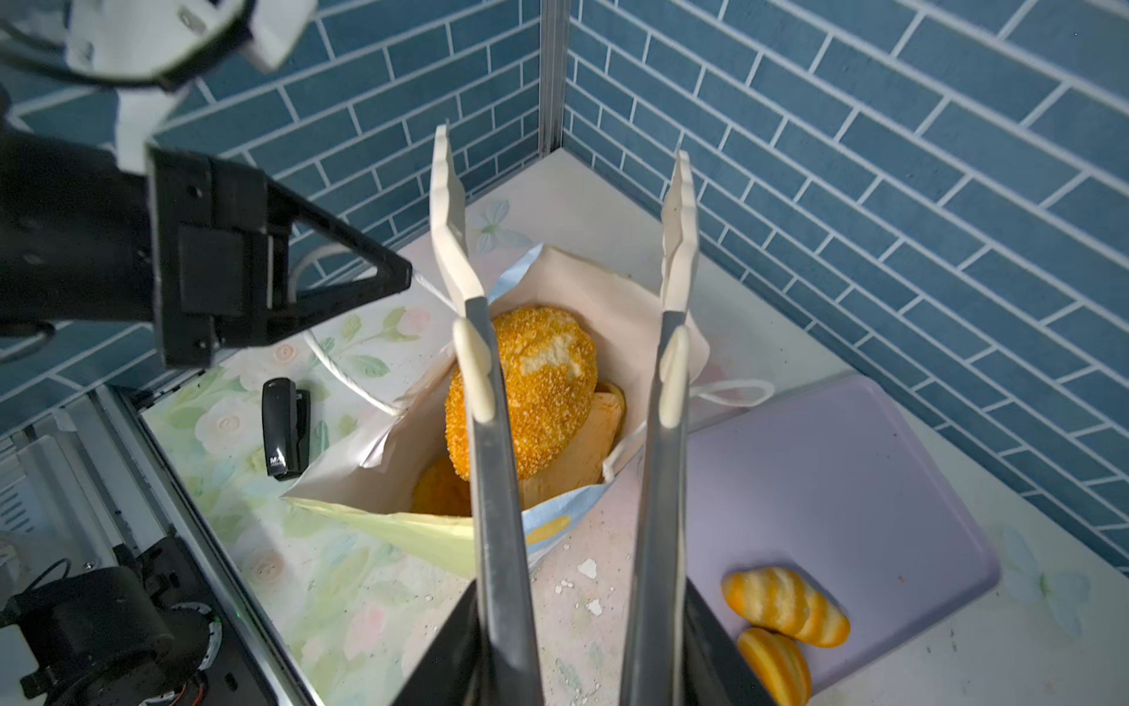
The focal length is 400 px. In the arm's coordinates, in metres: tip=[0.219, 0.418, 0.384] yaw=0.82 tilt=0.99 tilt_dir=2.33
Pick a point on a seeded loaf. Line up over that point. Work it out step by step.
Seeded loaf: pixel (537, 379)
Where the gripper would land: (538, 607)
Gap right in the picture ≈ -0.010 m
Gap up in the picture ≈ 0.115 m
Picture right, in the arm's axes = (cos(yaw), sin(yaw)) = (cos(0.82), sin(0.82)) = (0.682, 0.731)
Picture up, in the arm's axes = (-sin(yaw), cos(yaw)) = (-0.731, 0.682)
Move = gap right · picture right + gap up · picture up = -0.010 · (0.682, 0.731) + 0.115 · (-0.731, 0.682) = (-0.091, 0.071) m
Goal = tip + move = (0.219, 0.418) + (-0.091, 0.071) = (0.128, 0.489) m
Length of the move = √((-0.091)² + 0.071²) = 0.115 m
Lined up before moving (within 0.02 m)? 0.115 ≥ 0.02, so no
